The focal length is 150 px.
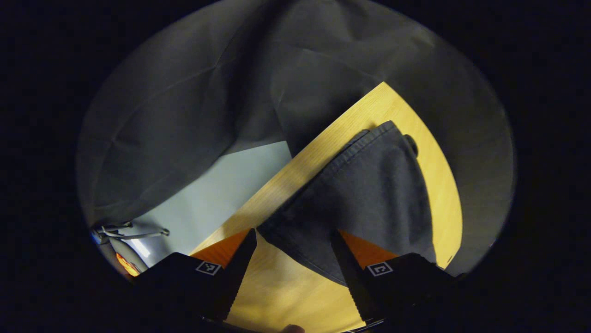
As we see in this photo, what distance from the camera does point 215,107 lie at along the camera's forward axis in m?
0.41

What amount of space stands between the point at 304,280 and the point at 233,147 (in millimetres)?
776

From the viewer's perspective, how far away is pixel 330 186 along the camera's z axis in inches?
7.43

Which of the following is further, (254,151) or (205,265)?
(254,151)

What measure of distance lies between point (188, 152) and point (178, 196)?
1.477 ft

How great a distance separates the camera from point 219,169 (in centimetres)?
81.7

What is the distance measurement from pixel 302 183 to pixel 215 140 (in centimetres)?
56.1

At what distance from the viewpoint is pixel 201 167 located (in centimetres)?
67.1

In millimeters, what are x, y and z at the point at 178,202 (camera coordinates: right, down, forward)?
(-749, 233, 708)

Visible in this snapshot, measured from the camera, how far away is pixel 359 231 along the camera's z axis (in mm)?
185

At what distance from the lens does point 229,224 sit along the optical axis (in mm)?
167

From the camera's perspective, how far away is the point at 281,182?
18.6cm

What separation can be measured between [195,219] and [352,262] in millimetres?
970

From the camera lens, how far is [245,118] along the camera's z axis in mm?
563

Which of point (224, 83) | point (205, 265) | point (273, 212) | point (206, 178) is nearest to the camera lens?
point (205, 265)

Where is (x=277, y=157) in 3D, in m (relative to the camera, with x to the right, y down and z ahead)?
(-0.118, -0.096, 0.931)

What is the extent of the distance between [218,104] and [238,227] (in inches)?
17.91

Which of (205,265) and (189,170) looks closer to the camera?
(205,265)

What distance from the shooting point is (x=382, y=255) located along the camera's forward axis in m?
0.08

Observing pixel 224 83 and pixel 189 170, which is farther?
pixel 189 170

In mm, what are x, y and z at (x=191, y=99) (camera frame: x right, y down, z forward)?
(-308, -238, 305)

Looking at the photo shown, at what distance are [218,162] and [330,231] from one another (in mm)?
842

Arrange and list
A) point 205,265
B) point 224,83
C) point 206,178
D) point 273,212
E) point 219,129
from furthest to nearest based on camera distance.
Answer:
point 206,178 → point 219,129 → point 224,83 → point 273,212 → point 205,265
